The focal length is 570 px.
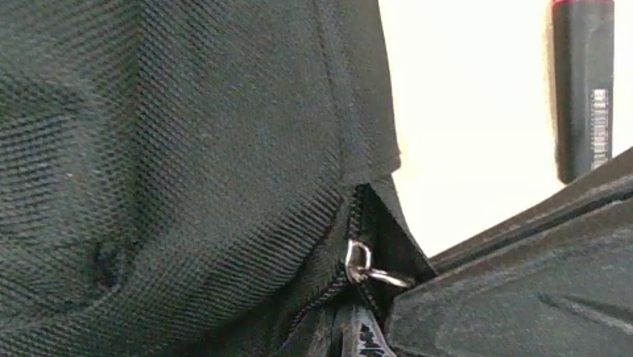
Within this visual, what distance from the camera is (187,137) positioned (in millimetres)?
113

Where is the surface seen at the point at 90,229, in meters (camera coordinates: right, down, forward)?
(-0.038, 0.009, 0.099)

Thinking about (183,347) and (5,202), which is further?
(183,347)

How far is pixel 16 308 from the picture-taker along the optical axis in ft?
0.32

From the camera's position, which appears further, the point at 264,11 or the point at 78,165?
the point at 264,11

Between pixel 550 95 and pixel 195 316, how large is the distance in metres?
0.17

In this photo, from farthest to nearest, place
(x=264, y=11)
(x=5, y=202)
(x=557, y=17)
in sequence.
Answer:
(x=557, y=17) > (x=264, y=11) > (x=5, y=202)

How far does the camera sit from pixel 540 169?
22.5 centimetres

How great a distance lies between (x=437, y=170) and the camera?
205 mm

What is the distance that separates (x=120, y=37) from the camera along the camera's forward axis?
0.338 ft

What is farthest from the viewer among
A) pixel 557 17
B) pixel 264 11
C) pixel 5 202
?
pixel 557 17

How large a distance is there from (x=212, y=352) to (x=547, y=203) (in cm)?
8.6

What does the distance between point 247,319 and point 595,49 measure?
17.5cm

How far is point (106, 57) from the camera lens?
10.0cm

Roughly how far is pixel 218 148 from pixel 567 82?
16.3cm

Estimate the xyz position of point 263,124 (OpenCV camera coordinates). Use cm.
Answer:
(-1.1, -1.1, 12.2)

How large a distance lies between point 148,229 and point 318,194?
37 mm

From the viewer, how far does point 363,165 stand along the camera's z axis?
0.14m

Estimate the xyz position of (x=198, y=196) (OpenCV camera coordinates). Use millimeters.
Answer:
(-23, 4, 114)

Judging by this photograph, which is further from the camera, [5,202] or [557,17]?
[557,17]

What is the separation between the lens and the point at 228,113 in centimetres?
11.8

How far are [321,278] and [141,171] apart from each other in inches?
2.03

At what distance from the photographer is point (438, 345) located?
0.13 metres
